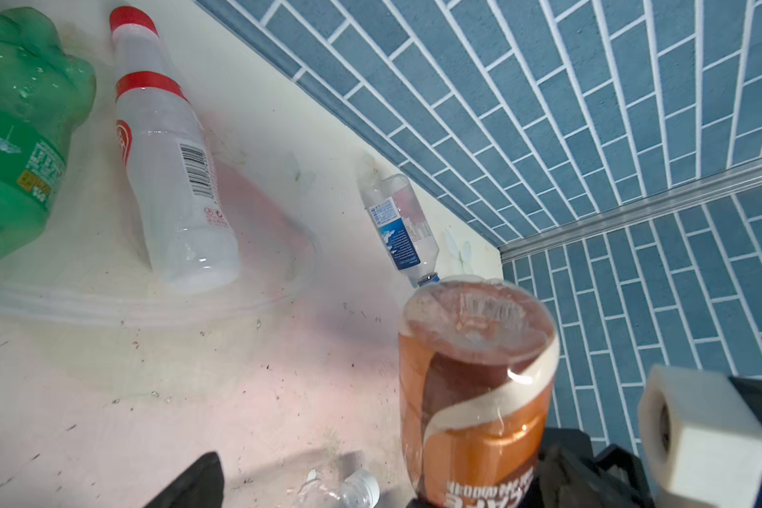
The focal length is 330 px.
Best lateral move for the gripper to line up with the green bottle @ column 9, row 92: left.
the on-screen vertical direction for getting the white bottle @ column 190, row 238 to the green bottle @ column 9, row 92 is up
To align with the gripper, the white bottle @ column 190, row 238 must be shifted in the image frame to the right.
